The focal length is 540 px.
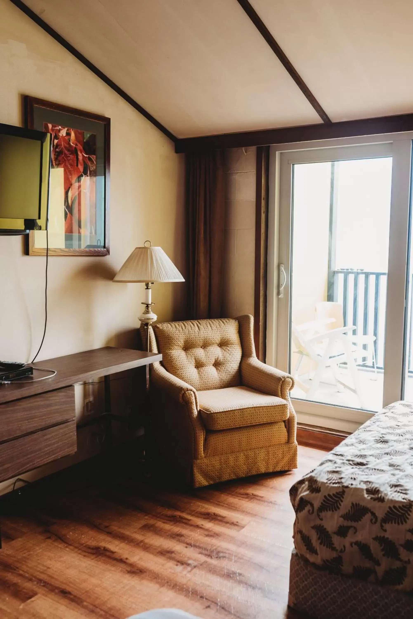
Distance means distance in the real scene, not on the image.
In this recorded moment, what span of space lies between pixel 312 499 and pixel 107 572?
0.94 metres

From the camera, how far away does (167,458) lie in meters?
3.23

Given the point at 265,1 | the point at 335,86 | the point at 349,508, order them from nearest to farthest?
1. the point at 349,508
2. the point at 265,1
3. the point at 335,86

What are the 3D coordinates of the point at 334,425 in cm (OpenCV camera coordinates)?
(90, 81, 379)

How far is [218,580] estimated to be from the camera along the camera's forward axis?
223cm

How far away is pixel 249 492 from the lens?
3031 millimetres

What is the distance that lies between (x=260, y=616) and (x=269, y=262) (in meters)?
2.46

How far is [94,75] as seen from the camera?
3.25 meters

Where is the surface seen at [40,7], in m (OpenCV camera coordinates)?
(-0.84, -1.53, 2.73)

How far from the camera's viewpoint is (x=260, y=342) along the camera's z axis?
396cm

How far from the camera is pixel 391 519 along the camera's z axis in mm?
1822

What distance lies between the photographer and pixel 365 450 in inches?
90.2

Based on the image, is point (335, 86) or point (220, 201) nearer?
point (335, 86)

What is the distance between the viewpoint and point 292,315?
13.0ft

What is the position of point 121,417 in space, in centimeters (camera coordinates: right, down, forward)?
(-51, 65, 325)

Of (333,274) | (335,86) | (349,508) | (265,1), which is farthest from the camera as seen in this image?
(333,274)

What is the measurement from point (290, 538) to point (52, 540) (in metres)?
1.11

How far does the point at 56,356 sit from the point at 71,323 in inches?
8.4

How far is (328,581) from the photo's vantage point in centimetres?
193

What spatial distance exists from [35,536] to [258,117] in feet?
9.09

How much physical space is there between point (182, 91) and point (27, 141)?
3.89ft

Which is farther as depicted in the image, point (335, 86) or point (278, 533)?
point (335, 86)

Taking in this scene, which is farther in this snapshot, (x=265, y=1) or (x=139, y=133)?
(x=139, y=133)
